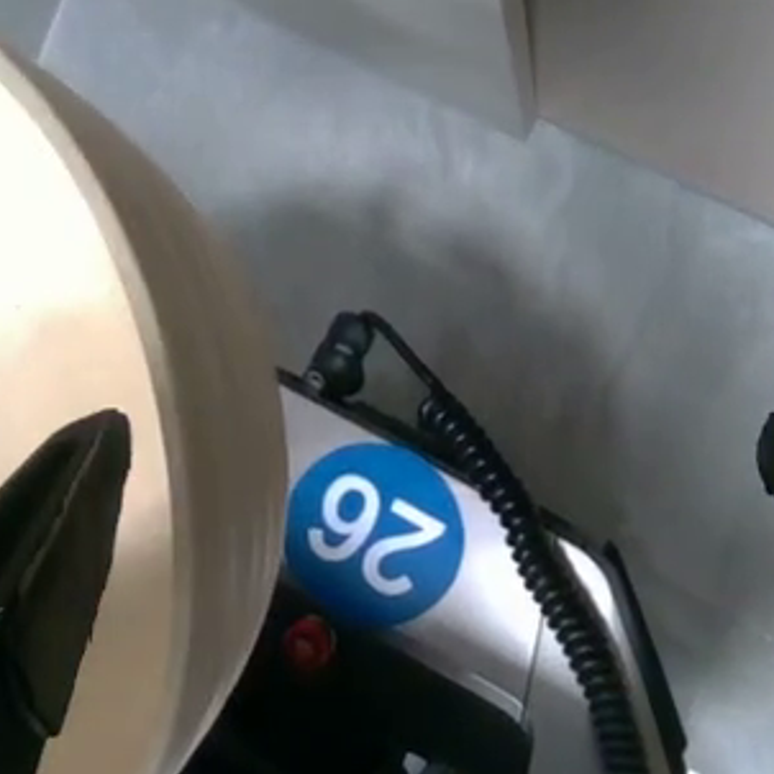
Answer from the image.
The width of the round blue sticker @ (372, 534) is 9.7 centimeters.
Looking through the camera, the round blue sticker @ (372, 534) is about 45.0 centimeters away.
